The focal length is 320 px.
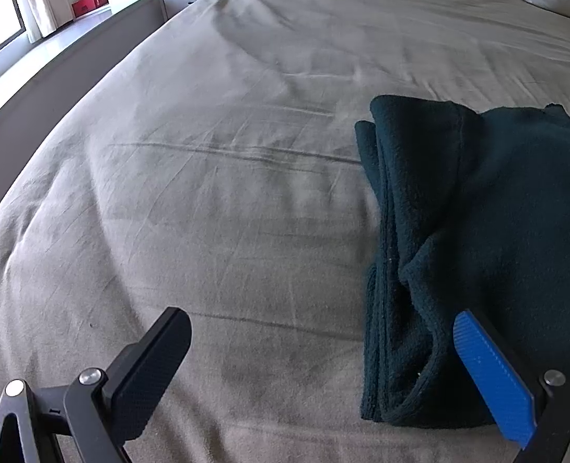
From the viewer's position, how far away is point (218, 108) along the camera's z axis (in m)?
0.32

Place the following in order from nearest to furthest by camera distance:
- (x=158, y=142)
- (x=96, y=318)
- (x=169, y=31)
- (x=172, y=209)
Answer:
(x=96, y=318) → (x=172, y=209) → (x=158, y=142) → (x=169, y=31)

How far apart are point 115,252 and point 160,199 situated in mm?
57

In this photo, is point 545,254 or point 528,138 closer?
point 545,254

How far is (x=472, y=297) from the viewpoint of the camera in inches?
5.87

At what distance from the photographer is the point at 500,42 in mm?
401

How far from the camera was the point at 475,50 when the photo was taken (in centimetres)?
37.4

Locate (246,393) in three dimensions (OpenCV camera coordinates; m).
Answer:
(-0.023, 0.087, 0.155)

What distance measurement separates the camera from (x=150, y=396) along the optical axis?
83 mm

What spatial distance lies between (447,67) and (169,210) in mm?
376

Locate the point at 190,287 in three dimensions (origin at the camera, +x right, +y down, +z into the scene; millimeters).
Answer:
(-61, 36, 196)

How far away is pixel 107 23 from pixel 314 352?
1.71 meters

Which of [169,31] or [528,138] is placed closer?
[528,138]

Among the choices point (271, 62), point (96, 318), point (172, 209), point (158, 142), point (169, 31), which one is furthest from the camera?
point (169, 31)

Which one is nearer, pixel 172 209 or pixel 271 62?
pixel 172 209

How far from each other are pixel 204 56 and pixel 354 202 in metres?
0.35

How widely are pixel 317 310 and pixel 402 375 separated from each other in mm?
62

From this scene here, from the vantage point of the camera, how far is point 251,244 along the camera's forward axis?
0.693 ft

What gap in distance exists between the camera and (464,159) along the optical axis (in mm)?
198

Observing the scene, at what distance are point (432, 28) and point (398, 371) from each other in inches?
22.12

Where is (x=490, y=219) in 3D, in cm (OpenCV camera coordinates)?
(13.2, -0.6, 17.3)

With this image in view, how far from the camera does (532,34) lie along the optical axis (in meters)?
0.45

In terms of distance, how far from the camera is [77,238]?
234 mm
